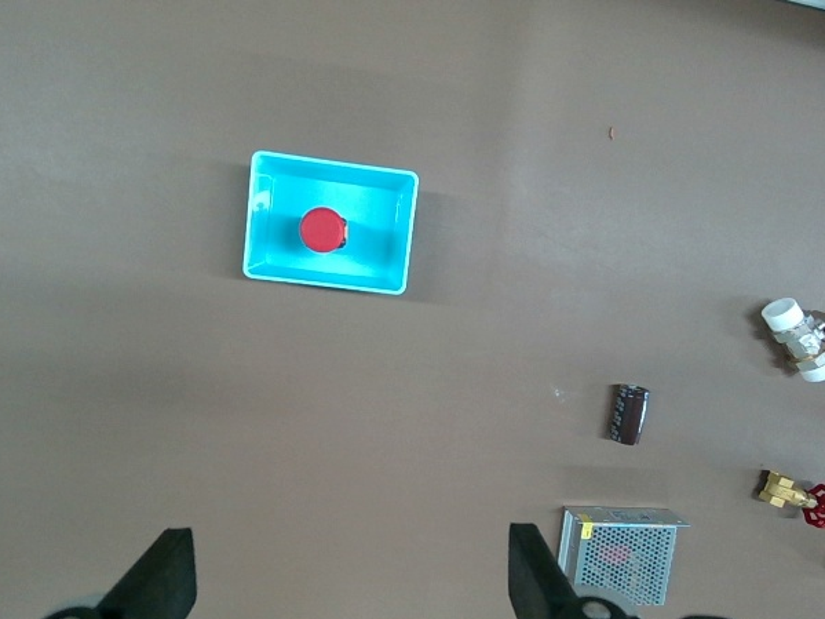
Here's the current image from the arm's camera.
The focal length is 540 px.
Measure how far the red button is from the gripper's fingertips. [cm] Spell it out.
thirty-three centimetres
